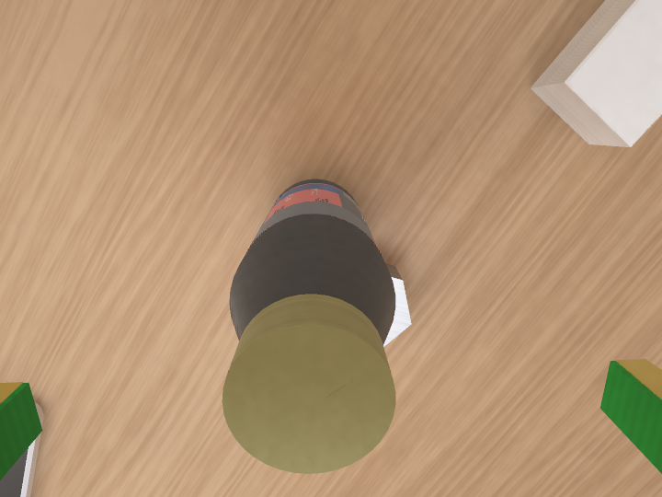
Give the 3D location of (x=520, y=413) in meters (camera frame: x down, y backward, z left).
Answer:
(0.092, -0.237, -0.105)

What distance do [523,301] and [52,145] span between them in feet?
0.775

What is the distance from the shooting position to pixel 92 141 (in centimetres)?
19.1

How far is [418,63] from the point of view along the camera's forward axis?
0.185 m

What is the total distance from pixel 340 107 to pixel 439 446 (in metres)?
0.191

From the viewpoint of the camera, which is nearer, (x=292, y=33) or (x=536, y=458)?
(x=292, y=33)

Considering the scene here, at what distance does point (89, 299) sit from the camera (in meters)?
0.212

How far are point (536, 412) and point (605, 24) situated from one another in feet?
0.630

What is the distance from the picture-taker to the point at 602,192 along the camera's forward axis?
0.667 ft

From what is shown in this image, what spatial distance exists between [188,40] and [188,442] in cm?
20.4

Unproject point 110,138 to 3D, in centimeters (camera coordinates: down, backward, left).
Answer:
(-4.9, -19.1, 9.8)

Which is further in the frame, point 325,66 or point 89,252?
point 89,252

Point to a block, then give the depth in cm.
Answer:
(610, 75), 16.1 cm

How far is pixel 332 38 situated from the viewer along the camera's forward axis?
0.182 meters

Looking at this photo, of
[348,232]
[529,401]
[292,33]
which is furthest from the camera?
[529,401]

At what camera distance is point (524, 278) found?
0.215m

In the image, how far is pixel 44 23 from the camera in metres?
0.177

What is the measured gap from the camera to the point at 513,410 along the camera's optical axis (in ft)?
0.775

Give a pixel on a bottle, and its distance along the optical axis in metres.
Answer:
(311, 345), 0.071 metres
